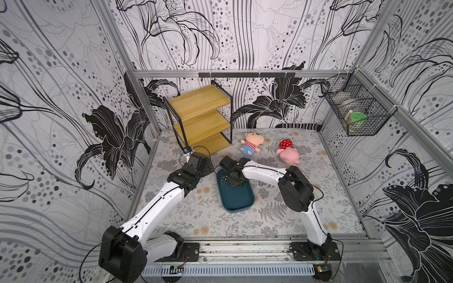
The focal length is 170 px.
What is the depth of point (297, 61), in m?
0.914
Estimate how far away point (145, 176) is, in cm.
102.4
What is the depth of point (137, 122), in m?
1.024
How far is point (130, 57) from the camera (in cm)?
87.9
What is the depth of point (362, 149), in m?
0.899
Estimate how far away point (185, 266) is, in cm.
73.0
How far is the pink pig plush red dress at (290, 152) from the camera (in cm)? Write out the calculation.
Real size ≈ 18.5 cm
Opposite edges: (279, 142), (300, 163)
Size in pixels = sqrt((300 - 279)^2 + (163 - 142)^2) = 30 px
Distance = focal length * real size / size in pixels = 170 * 18.5 / 30 = 104.8 cm
